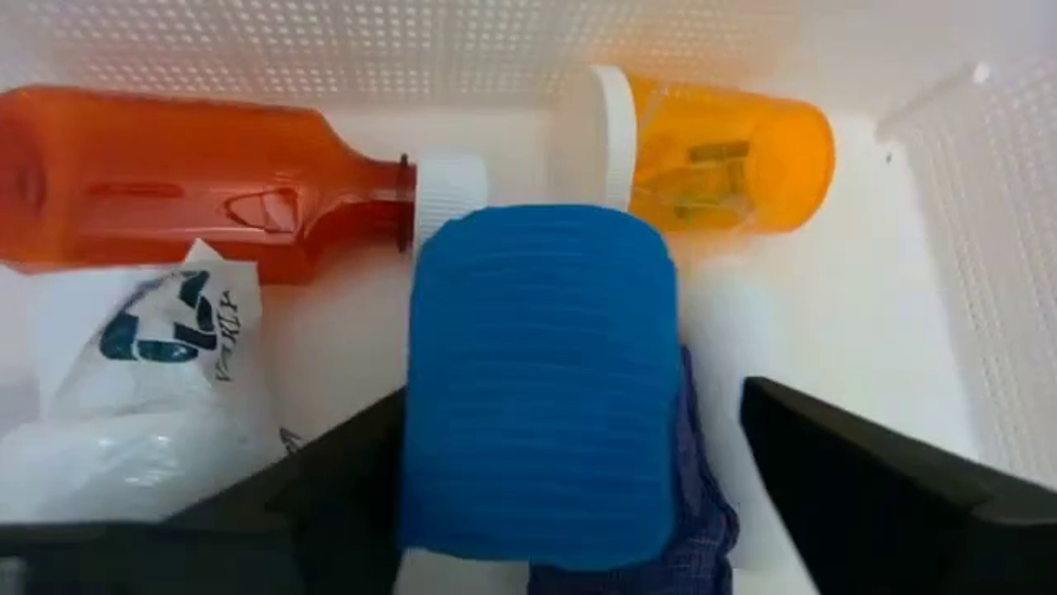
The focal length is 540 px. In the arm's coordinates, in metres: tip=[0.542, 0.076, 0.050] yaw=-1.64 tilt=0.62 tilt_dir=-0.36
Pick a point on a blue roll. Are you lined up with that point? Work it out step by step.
Blue roll: pixel (537, 380)
Where the gripper would land if lowered vertically: (544, 405)
Offset right in the image ≈ -0.015 m
Offset up in the image ≈ 0.000 m
Image right, in the arm's axes = (cos(yaw), sin(yaw)) = (cos(-1.64), sin(-1.64)) = (-0.069, -0.998)
Image up, in the arm's axes = (-sin(yaw), cos(yaw)) = (0.998, -0.069)
Move = offset right × image right + offset up × image up = -0.015 × (-0.069, -0.998) + 0.000 × (0.998, -0.069) = (0.001, 0.015) m
Target = tip + move = (0.542, 0.076) + (0.001, 0.015) = (0.543, 0.091) m
Length of the move = √(0.001² + 0.015²) = 0.015 m
Lined up (within 0.02 m)? 0.015 < 0.02, so yes
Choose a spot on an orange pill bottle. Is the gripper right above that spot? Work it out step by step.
Orange pill bottle: pixel (710, 157)
Where the gripper would land if lowered vertically: (544, 405)
Offset right in the image ≈ 0.039 m
Offset up in the image ≈ 0.062 m
Image right, in the arm's axes = (cos(yaw), sin(yaw)) = (cos(-1.64), sin(-1.64)) = (-0.069, -0.998)
Image up, in the arm's axes = (-sin(yaw), cos(yaw)) = (0.998, -0.069)
Move = offset right × image right + offset up × image up = 0.039 × (-0.069, -0.998) + 0.062 × (0.998, -0.069) = (0.059, -0.043) m
Target = tip + move = (0.542, 0.076) + (0.059, -0.043) = (0.601, 0.033) m
Length of the move = √(0.059² + (-0.043)²) = 0.073 m
Lined up (within 0.02 m)? 0.073 ≥ 0.02, so no
